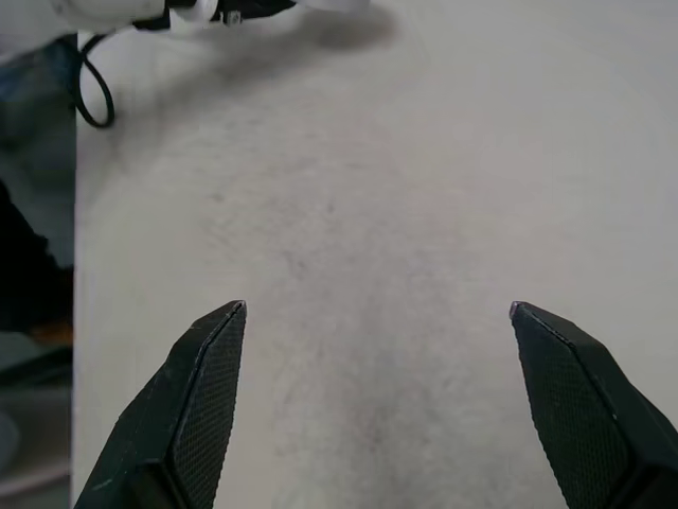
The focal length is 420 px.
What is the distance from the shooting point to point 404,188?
0.26 meters

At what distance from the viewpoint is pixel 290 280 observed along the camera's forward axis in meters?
0.23

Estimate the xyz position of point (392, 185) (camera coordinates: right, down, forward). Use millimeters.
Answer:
(37, -43, 263)

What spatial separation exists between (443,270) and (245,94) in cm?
21.0

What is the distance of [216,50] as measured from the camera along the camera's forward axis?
36.2 cm

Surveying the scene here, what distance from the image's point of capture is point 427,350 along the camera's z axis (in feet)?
0.67

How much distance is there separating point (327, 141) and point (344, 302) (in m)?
0.12

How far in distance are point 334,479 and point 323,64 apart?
30.2 cm

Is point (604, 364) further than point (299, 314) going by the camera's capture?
No

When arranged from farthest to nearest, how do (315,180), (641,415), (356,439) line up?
1. (315,180)
2. (356,439)
3. (641,415)

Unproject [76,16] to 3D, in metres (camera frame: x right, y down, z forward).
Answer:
(-0.159, -0.147, 0.257)

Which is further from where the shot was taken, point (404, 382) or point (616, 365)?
point (404, 382)

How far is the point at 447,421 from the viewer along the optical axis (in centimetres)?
18.4

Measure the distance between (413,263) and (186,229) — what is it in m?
0.14

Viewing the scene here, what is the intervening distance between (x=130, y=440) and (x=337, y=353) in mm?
146

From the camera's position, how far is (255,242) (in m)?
0.24

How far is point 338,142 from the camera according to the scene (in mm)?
289

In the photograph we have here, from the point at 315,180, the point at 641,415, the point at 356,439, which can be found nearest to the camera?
the point at 641,415

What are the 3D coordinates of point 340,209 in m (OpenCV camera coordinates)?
(0.004, -0.027, 0.256)

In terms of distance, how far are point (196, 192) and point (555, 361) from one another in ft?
0.78

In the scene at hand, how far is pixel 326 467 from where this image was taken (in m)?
0.17

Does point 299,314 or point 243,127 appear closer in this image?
point 299,314

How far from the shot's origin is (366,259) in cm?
23.6
